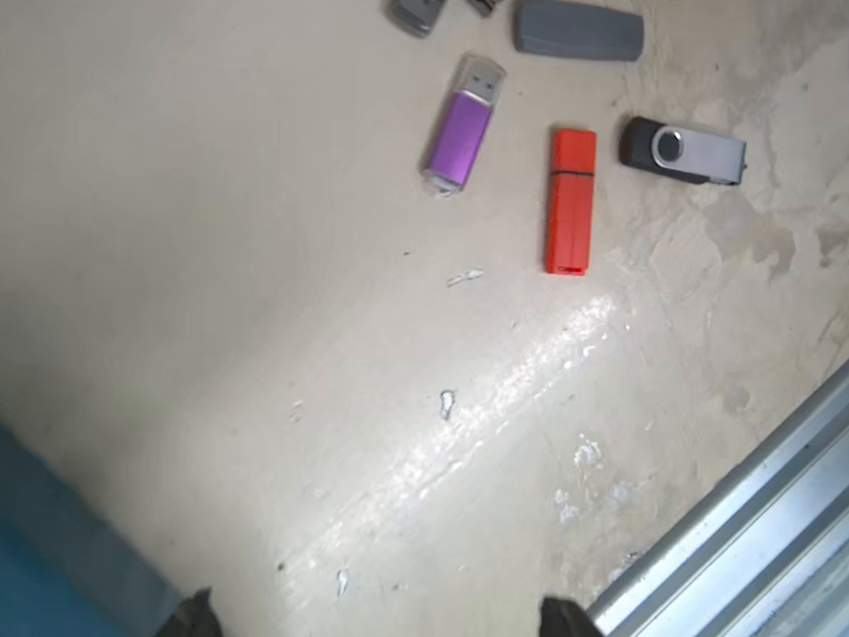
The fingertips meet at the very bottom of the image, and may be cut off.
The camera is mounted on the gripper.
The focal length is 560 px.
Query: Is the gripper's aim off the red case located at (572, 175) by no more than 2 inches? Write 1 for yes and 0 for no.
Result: 0
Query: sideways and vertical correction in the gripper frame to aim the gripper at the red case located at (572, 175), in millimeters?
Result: 76 to the right, 32 up
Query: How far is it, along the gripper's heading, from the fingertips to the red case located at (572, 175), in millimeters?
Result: 164
